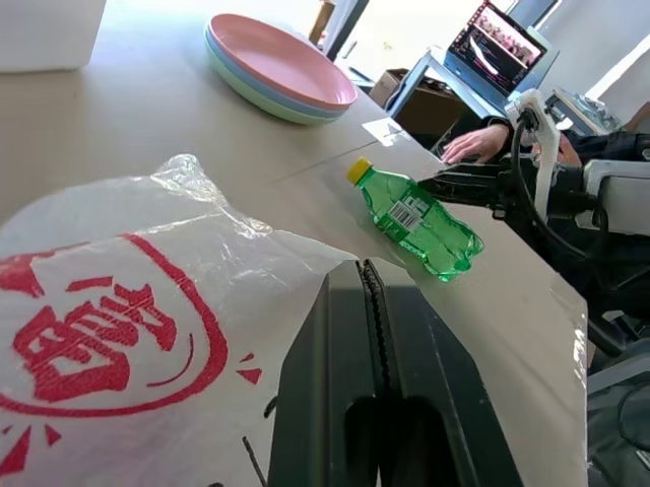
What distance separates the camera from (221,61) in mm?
431

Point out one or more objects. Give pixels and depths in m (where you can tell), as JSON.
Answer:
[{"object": "plastic bag", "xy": [121, 316]}, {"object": "green bottle", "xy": [415, 218], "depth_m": 0.398}]

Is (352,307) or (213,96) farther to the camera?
(213,96)

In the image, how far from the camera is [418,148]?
66.7 cm

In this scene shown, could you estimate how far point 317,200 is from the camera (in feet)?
1.343

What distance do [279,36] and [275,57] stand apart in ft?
0.094

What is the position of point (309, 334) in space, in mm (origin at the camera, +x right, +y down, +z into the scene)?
(-3, 15, 69)

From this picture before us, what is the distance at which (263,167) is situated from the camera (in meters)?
0.394

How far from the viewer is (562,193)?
0.321 m

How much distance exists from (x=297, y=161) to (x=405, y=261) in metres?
0.157

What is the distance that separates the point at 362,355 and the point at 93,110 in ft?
1.139

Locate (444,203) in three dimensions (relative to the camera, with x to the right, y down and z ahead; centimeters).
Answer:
(17.2, -6.1, 57.4)

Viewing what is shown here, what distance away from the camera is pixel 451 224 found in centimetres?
40.3

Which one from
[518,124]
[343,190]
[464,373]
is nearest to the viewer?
[464,373]

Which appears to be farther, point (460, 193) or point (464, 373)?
point (460, 193)

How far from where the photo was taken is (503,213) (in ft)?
1.212

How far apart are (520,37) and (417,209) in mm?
1139

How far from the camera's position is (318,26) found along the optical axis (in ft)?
3.804
